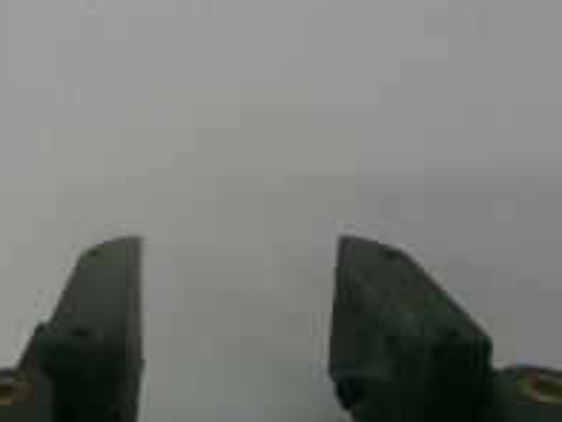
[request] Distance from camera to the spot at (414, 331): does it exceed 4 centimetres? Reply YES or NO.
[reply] YES.
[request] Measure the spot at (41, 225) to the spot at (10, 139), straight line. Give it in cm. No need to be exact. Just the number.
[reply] 4
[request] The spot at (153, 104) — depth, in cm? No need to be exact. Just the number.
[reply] 19
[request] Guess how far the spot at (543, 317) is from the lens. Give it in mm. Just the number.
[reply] 131
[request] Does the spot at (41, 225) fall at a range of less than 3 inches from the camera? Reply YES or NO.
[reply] NO.
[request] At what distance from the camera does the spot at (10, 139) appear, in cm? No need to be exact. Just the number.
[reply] 19
